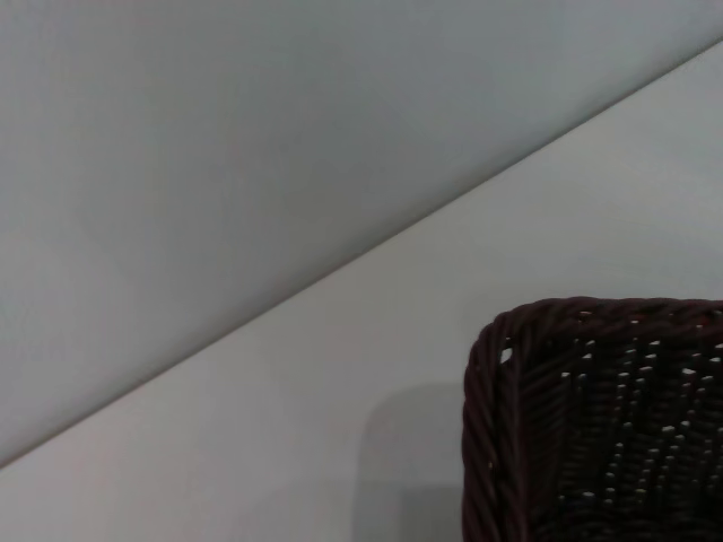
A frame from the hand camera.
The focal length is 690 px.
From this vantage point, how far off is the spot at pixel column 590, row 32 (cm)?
39.0
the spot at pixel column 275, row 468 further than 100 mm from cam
Yes.
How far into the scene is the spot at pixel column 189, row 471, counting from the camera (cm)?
30.5
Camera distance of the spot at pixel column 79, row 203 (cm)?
24.6
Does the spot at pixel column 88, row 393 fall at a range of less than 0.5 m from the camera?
Yes.
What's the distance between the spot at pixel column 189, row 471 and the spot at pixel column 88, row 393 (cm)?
6.2
